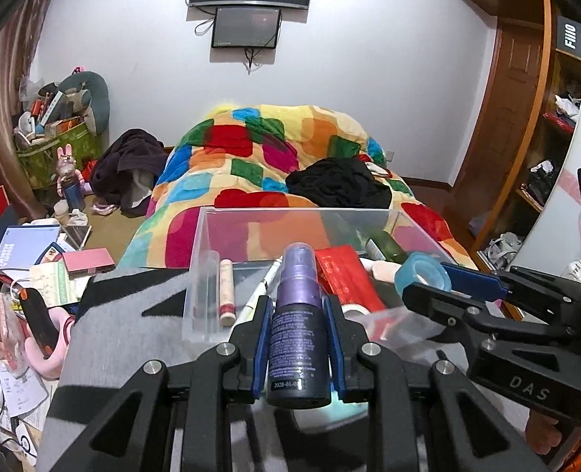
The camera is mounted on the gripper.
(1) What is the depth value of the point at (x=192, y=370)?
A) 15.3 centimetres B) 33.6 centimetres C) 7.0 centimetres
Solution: C
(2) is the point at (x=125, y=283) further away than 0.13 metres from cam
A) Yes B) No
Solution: A
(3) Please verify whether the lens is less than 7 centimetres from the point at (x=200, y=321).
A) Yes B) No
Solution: B
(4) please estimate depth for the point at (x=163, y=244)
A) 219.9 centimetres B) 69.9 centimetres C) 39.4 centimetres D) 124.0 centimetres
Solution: C
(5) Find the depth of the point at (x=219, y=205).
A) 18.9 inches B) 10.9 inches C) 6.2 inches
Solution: A
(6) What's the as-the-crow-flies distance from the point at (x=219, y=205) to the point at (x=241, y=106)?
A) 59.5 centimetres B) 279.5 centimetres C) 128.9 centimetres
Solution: C
